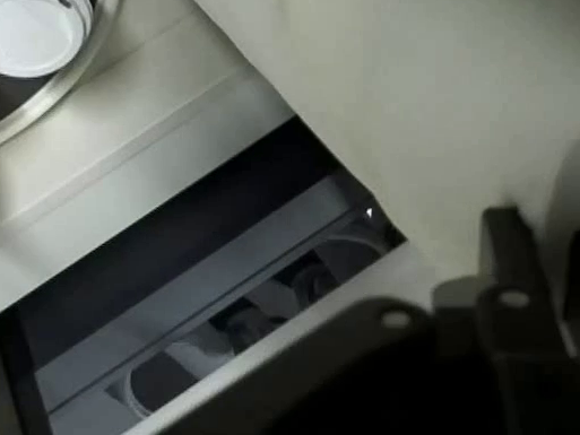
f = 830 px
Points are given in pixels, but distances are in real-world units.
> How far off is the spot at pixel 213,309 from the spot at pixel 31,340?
about 200 millimeters
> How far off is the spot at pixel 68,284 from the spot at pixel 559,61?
about 835 millimeters
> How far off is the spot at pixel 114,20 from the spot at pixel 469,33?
about 672 millimeters
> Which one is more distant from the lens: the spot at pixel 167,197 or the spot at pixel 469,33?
the spot at pixel 167,197
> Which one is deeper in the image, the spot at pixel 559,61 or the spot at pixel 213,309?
the spot at pixel 213,309
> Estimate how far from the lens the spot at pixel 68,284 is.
about 926 millimeters
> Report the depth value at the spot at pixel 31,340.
about 964 millimeters
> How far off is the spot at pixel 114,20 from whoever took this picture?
about 788 millimeters
